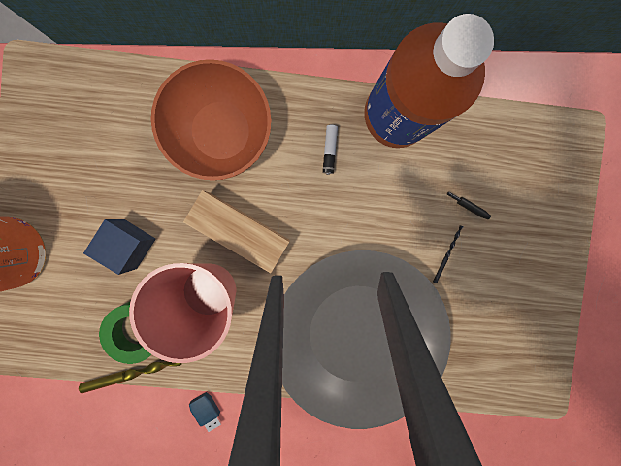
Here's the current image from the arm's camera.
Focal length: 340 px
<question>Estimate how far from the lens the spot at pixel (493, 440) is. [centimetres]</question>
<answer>34.9 cm.</answer>
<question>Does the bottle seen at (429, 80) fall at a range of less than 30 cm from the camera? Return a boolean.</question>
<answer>True</answer>
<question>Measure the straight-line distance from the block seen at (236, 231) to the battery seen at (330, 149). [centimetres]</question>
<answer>11.4 cm.</answer>
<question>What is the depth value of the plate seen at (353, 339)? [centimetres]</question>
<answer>33.4 cm.</answer>
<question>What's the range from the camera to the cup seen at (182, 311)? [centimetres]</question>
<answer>31.2 cm.</answer>
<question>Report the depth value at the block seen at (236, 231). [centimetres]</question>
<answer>30.1 cm.</answer>
